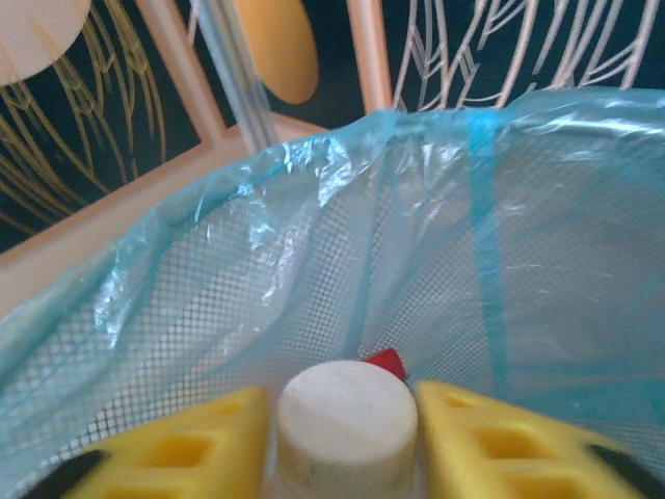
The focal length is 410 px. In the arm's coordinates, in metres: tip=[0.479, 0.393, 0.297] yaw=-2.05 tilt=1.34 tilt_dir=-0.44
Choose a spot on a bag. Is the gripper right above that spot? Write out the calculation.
Bag: at (485, 243)
Going straight down, the gripper lands at: (341, 405)
Offset right in the picture ~ 0.062 m
Offset up in the picture ~ 0.099 m
Picture right, in the arm's axes = (cos(yaw), sin(yaw)) = (cos(-2.05), sin(-2.05)) = (-0.461, -0.887)
Picture up, in the arm's axes = (-sin(yaw), cos(yaw)) = (0.887, -0.461)
Move = offset right * picture right + offset up * picture up = 0.062 * (-0.461, -0.887) + 0.099 * (0.887, -0.461) = (0.059, -0.101) m
Target = tip + move = (0.479, 0.393) + (0.059, -0.101) = (0.538, 0.292) m
Length of the move = sqrt(0.059**2 + (-0.101)**2) = 0.117 m
Lined up (within 0.02 m)? 0.117 >= 0.02, so no
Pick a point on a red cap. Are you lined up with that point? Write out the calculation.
Red cap: at (387, 359)
Going straight down, the gripper lands at: (341, 405)
Offset right in the picture ~ 0.008 m
Offset up in the picture ~ 0.091 m
Picture right, in the arm's axes = (cos(yaw), sin(yaw)) = (cos(-2.05), sin(-2.05)) = (-0.461, -0.887)
Picture up, in the arm's axes = (-sin(yaw), cos(yaw)) = (0.887, -0.461)
Move = offset right * picture right + offset up * picture up = 0.008 * (-0.461, -0.887) + 0.091 * (0.887, -0.461) = (0.077, -0.049) m
Target = tip + move = (0.479, 0.393) + (0.077, -0.049) = (0.556, 0.344) m
Length of the move = sqrt(0.077**2 + (-0.049)**2) = 0.091 m
Lined up (within 0.02 m)? 0.091 >= 0.02, so no
